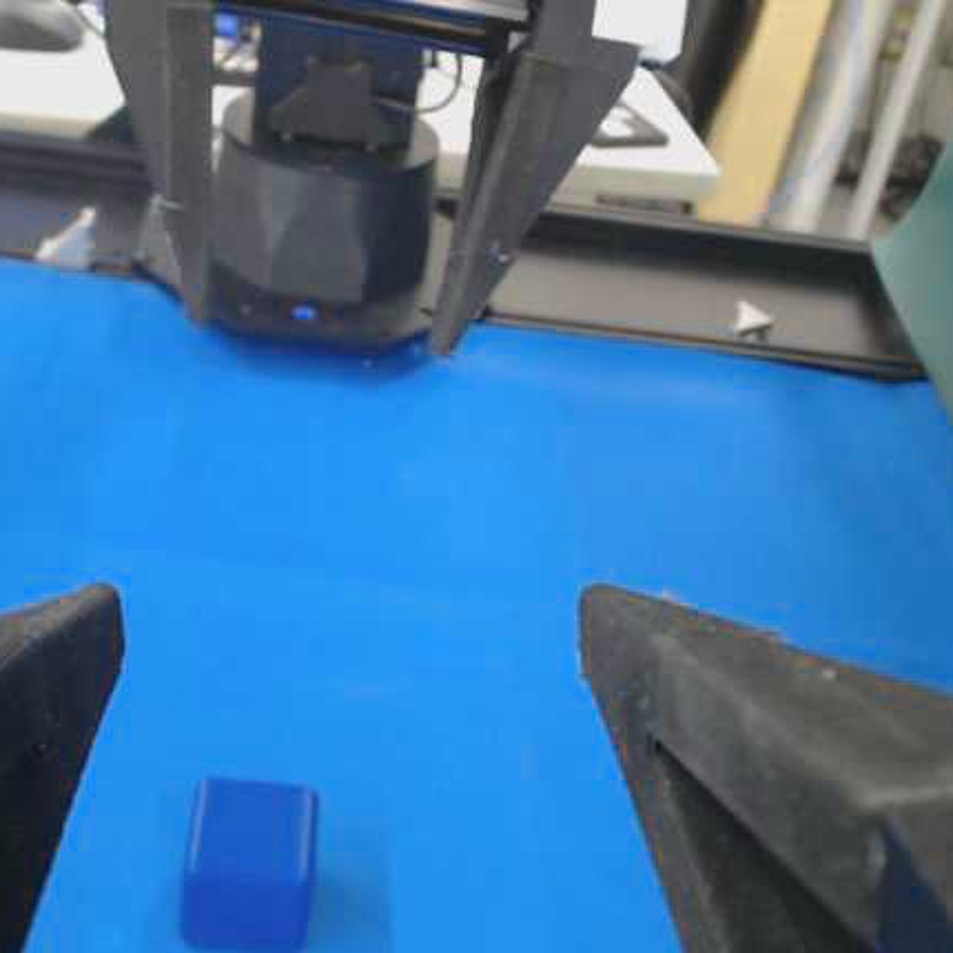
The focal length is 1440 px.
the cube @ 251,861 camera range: 44.1 cm
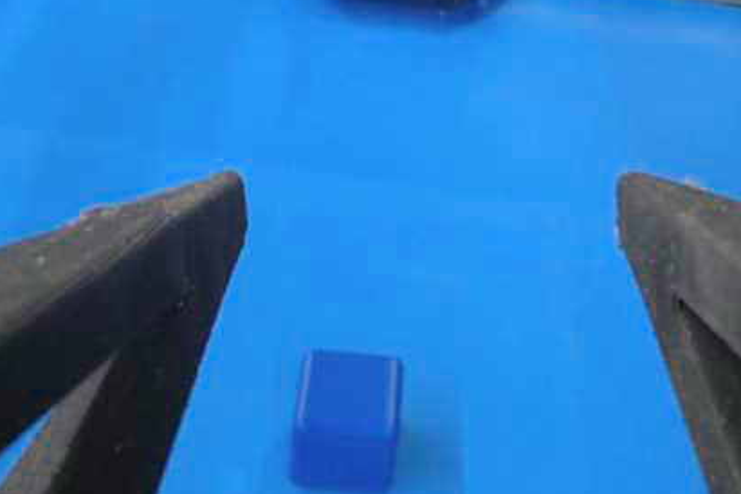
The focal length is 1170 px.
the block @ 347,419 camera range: 44.0 cm
